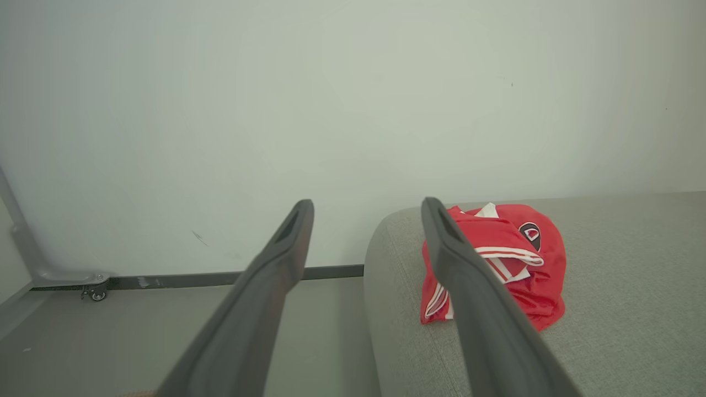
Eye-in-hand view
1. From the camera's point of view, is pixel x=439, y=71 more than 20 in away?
yep
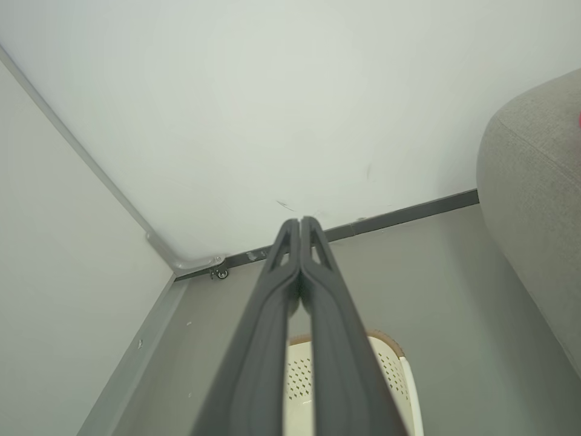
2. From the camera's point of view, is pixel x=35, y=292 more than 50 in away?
nope
